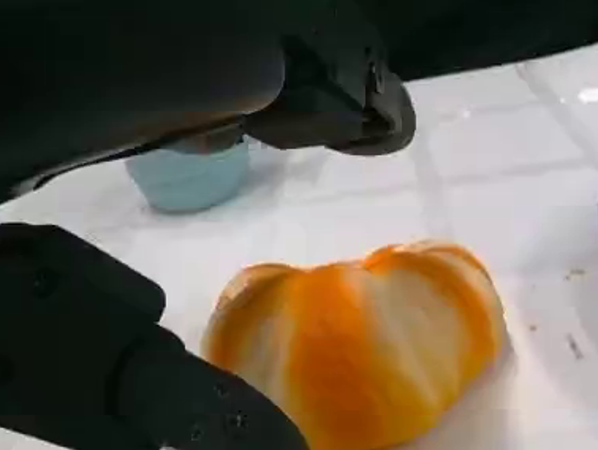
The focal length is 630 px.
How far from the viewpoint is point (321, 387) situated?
18.0cm

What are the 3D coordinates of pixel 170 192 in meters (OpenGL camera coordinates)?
(-0.075, 0.019, -0.365)

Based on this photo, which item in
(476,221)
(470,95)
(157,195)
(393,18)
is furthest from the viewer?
(393,18)

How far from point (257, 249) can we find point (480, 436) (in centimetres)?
15.9

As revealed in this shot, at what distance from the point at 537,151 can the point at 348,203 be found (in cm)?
11.0

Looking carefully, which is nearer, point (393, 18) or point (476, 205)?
point (476, 205)

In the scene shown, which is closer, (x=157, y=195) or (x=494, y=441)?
(x=494, y=441)

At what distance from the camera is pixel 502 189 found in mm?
323

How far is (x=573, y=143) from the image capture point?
0.351 metres

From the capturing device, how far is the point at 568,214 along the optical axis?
290 mm

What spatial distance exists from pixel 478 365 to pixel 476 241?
91mm

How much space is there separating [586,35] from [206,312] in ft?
1.800

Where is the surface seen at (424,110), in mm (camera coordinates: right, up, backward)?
(87, 79, -437)

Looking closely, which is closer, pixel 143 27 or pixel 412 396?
pixel 143 27

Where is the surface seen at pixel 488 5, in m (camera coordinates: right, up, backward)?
(0.191, 0.221, -0.643)

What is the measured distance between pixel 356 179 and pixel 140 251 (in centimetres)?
13.0

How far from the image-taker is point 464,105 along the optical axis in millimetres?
430

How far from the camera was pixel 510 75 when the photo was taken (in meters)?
0.464

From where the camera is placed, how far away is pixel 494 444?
0.188 m

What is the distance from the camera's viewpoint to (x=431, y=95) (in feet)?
1.506

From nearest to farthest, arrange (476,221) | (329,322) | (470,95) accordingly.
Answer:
(329,322) → (476,221) → (470,95)

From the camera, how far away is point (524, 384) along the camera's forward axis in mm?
206

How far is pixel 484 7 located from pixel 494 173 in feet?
1.216
